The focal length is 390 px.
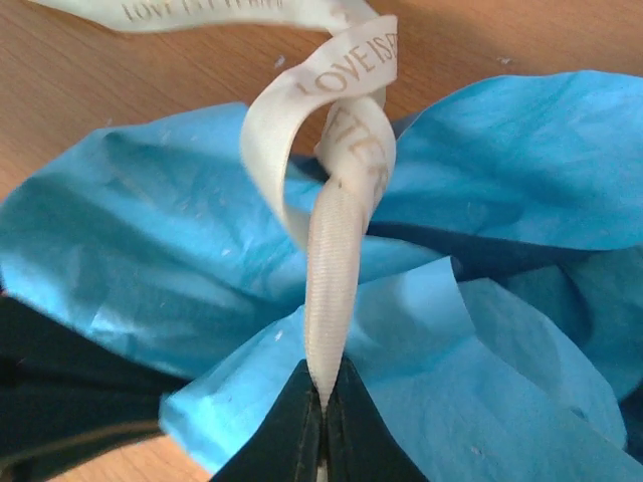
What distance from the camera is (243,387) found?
11.5cm

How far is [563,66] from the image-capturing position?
0.556 ft

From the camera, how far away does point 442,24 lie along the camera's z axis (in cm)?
18.6

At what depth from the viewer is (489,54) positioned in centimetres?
17.9

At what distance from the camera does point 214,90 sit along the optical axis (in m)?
0.220

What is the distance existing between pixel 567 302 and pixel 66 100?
0.307 m

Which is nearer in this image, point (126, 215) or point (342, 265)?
point (342, 265)

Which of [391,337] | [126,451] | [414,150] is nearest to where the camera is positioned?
[391,337]

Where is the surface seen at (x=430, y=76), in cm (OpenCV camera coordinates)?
(5.2, -7.7, 18.6)

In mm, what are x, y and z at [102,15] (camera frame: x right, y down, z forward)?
(-136, -139, 241)

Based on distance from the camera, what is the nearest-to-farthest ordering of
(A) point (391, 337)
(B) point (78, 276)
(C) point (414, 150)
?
1. (A) point (391, 337)
2. (B) point (78, 276)
3. (C) point (414, 150)

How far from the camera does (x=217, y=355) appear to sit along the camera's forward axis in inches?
6.39

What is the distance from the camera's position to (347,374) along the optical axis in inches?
3.08

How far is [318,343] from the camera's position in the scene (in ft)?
0.278

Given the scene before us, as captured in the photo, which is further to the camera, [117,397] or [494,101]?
[494,101]

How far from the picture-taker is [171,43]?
23.0 centimetres

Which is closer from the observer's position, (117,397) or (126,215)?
(117,397)

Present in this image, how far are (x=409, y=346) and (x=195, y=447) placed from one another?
0.238 ft

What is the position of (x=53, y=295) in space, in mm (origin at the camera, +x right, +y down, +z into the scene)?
(-105, 22, 152)

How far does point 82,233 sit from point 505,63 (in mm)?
198

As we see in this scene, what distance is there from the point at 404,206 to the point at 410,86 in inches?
2.34

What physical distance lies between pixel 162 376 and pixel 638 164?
18.9 cm

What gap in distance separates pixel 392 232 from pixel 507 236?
0.053 meters
